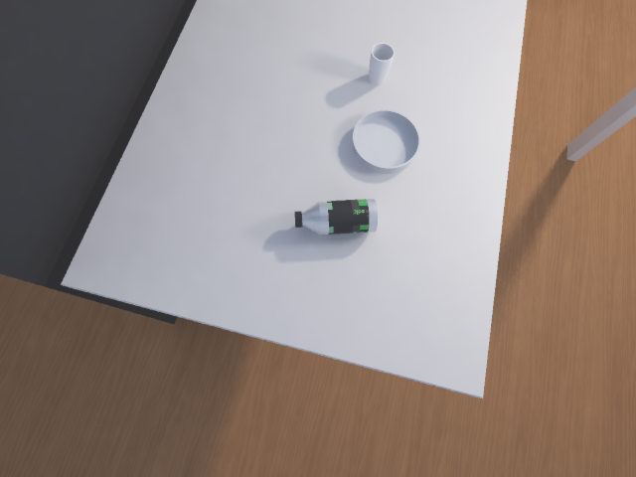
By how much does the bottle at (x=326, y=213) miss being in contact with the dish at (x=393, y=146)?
77 millimeters
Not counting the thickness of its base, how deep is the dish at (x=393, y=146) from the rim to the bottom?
21 millimeters
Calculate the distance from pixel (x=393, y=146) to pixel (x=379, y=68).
165 millimeters
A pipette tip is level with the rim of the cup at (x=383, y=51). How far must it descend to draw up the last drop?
70 millimeters
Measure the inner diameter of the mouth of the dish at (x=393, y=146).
131 millimeters
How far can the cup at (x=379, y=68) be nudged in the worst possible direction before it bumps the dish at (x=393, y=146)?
79 millimeters
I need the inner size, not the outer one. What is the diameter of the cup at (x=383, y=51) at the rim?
43 millimeters
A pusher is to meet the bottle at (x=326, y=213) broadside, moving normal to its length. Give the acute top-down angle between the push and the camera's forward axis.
4°
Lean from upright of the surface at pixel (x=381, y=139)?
90°
